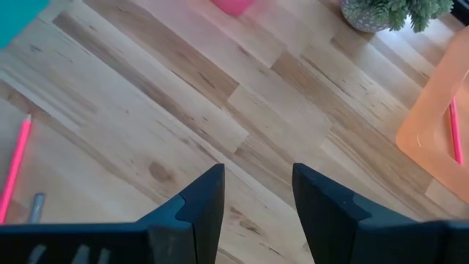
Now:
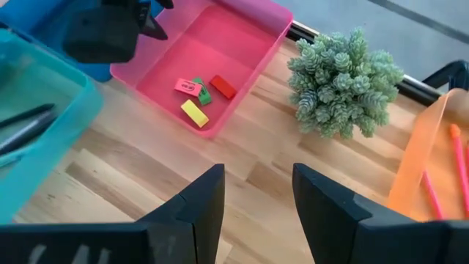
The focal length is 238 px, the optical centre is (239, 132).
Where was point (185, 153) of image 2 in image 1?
[204, 26]
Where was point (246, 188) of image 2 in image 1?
[270, 76]
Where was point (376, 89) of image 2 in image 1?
out of view
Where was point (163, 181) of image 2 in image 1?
[177, 53]
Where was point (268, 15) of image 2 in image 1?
out of view
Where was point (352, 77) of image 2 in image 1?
out of view
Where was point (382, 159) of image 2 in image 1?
[411, 71]
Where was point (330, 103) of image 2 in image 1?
out of view
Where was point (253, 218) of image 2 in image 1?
[273, 107]
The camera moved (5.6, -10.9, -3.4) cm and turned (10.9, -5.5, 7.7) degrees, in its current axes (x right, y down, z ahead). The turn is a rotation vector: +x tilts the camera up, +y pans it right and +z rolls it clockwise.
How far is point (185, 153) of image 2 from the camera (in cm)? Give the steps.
Same point in image 1: (204, 26)
Lens distortion: small
Corrected for the turn = (204, 26) rotated by (-10.9, 5.5, -7.7) degrees = (219, 81)
Disparity in y = 81 - 153 = -72 px
Pixels from centre = 81 - 132 = -51 px
Depth = (focal length * move down - pixels from centre * move ahead) / disparity = (238 * (-10.9) - (-51) * (-3.4)) / (-72) = (-2594.2 - 173.4) / (-72) = -2767.6 / (-72) = 38.4 cm
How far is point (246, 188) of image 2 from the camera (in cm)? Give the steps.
Same point in image 1: (270, 76)
Lens distortion: small
Corrected for the turn = (270, 76) rotated by (-10.9, 5.5, -7.7) degrees = (288, 117)
Disparity in y = 117 - 188 = -71 px
Pixels from centre = 117 - 132 = -15 px
Depth = (focal length * move down - pixels from centre * move ahead) / disparity = (238 * (-10.9) - (-15) * (-3.4)) / (-71) = (-2594.2 - 51) / (-71) = -2645.2 / (-71) = 37.3 cm
